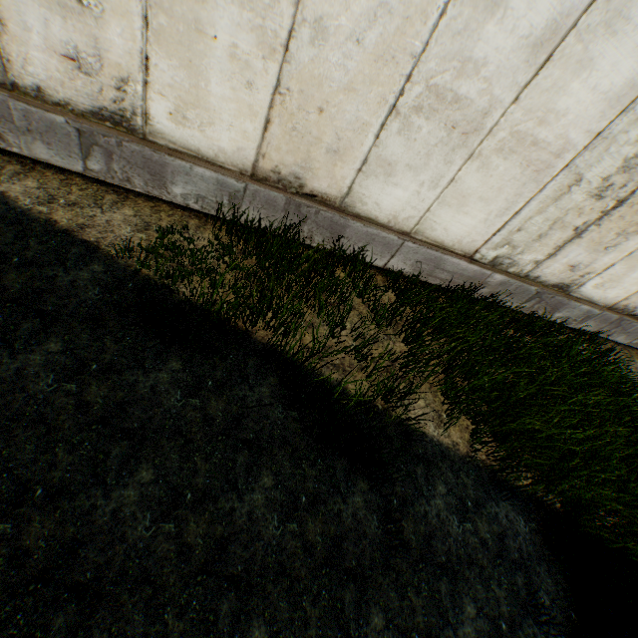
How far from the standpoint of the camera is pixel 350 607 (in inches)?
102

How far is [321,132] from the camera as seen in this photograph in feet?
11.9

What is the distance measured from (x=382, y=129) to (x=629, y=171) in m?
3.38

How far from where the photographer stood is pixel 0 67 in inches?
121

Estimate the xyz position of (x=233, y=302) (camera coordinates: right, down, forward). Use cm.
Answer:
(-100, -19, 374)

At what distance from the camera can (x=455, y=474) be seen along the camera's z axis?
12.3ft

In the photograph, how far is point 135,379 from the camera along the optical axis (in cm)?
294

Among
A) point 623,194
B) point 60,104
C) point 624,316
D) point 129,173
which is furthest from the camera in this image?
point 624,316

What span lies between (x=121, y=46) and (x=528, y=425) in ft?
19.8

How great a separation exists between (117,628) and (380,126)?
487cm

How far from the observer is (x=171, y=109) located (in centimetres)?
340

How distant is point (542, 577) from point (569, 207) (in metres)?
4.67

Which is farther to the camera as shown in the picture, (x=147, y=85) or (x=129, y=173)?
(x=129, y=173)

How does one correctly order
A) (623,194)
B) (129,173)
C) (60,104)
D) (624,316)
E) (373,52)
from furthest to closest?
(624,316), (623,194), (129,173), (60,104), (373,52)

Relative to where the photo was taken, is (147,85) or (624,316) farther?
(624,316)

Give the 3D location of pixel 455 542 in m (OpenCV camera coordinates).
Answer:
(1.40, 2.30, 3.27)

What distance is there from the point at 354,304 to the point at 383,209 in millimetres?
1398

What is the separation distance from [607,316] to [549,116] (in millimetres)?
5113

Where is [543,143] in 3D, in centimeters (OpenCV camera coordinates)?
(270, -211, 383)

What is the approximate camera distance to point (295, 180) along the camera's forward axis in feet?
13.4

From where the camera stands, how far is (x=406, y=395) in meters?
3.95

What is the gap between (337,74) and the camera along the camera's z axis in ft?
10.5

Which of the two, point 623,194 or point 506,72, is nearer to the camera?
point 506,72
